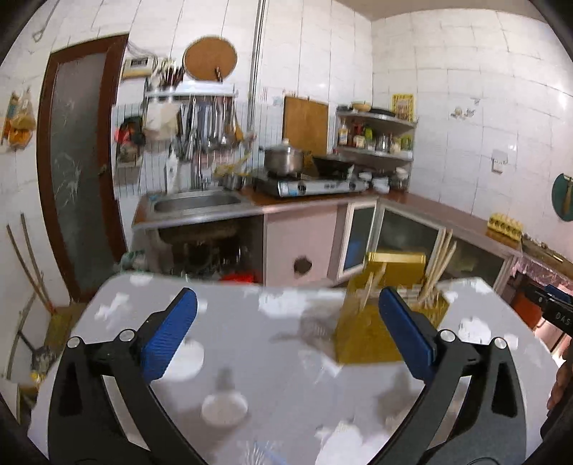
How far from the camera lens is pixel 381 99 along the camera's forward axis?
1.854 m

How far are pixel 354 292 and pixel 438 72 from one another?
7.072 ft

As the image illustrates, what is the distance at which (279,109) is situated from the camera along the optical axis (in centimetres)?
149.7

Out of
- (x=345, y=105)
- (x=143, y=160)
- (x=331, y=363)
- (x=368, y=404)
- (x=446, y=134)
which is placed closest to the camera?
(x=368, y=404)

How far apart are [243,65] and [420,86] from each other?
1.559 metres

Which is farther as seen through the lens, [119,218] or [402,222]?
[402,222]

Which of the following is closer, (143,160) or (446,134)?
(143,160)

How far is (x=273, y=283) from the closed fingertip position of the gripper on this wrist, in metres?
1.218

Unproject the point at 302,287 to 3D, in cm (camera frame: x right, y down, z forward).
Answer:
(10.5, 40.3, 145.6)

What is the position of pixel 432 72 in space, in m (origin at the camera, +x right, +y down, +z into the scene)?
(1.312, -1.405, 1.289)

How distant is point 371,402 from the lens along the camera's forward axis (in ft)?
0.737

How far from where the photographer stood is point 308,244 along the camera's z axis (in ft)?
4.481

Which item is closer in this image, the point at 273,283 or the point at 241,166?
the point at 273,283

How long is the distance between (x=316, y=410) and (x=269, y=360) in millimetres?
110

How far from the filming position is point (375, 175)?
201.4 centimetres

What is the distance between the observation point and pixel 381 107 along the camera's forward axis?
1.887 m

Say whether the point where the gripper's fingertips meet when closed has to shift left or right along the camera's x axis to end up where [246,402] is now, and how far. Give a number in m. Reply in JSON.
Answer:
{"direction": "left", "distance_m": 0.053}

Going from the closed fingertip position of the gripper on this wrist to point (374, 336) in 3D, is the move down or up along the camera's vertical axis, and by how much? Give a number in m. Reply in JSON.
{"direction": "down", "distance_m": 0.116}

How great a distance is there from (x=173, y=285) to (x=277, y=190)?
81.7cm

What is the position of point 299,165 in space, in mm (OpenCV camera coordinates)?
(81, -376, 1301)

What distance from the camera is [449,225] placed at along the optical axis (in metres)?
1.072

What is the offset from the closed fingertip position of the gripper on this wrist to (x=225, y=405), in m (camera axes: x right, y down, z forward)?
(-0.080, 0.201, 0.085)

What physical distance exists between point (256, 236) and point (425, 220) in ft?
3.441

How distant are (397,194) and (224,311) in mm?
1707

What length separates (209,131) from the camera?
4.123 ft

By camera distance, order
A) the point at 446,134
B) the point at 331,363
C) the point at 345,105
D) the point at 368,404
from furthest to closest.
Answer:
1. the point at 345,105
2. the point at 446,134
3. the point at 331,363
4. the point at 368,404

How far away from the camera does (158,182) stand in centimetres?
123.8
